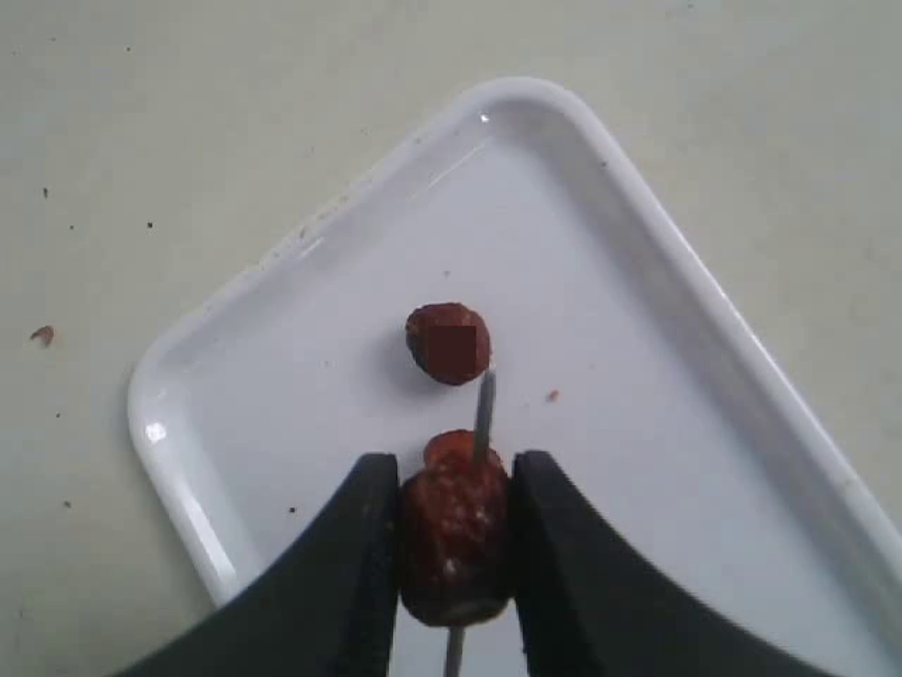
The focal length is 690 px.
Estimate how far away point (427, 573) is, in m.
0.10
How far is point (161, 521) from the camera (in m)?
0.26
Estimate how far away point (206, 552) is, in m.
0.25
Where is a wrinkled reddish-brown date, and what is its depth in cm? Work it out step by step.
Pixel: (455, 557)
Edges: (401, 529), (507, 526)
Size in pixels = sqrt((507 - 401)^2 + (529 - 526)^2) = 106 px
True size: about 1.6 cm
Distance = focal length * true size / size in pixels = 690 * 1.6 / 106 = 10.4 cm
